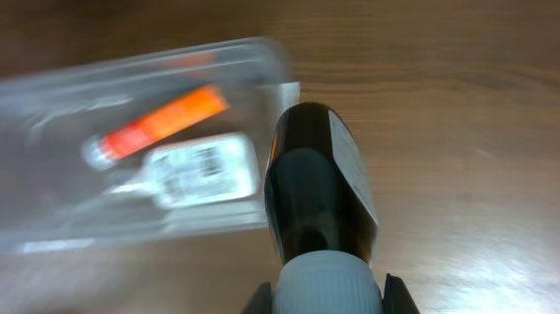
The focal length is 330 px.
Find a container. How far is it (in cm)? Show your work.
Position in the image: (65, 205)
Edges: (130, 58), (150, 239)
Span in the image = √((150 - 130)² + (239 - 58)²) = 182 px
True span ≈ 19.3 cm
Distance = focal length × true span / span in the image = 330 × 19.3 / 182 = 35.0 cm
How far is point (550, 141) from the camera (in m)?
0.304
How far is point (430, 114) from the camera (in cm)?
31.1
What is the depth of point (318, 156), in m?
0.105
